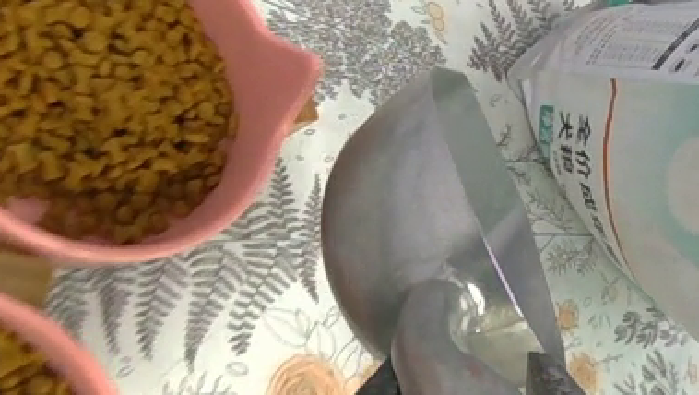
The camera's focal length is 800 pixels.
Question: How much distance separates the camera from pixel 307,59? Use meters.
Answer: 0.305 meters.

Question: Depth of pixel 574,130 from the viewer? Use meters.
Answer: 0.410 meters.

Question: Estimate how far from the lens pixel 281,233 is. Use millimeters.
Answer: 371 millimeters.

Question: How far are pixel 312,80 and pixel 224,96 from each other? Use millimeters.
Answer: 46 millimeters.

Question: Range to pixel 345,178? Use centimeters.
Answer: 17.2 centimeters.

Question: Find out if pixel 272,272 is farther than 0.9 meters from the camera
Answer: Nope.

